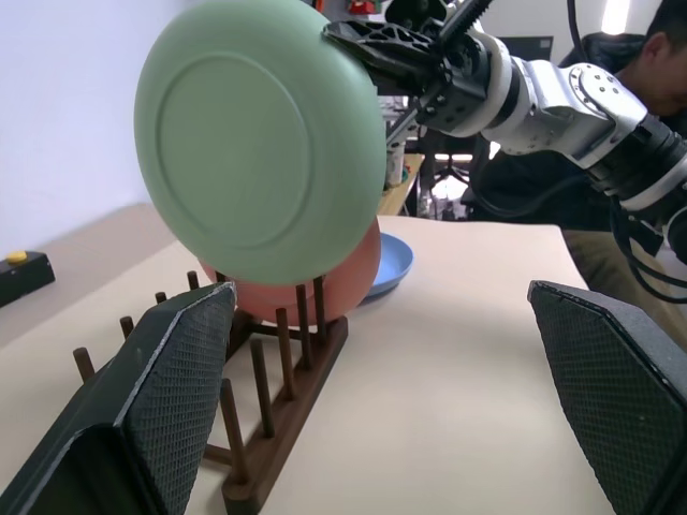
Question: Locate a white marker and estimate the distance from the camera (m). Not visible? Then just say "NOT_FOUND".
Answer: NOT_FOUND

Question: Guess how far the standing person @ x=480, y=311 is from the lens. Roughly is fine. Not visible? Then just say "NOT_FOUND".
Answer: NOT_FOUND

Question: Estimate the distance from the camera to the point at x=166, y=363. Roughly is fine.
Answer: 0.07 m.

Question: Tell me the distance between the camera and the point at x=324, y=352. Roughly is fine.
Answer: 0.37 m.

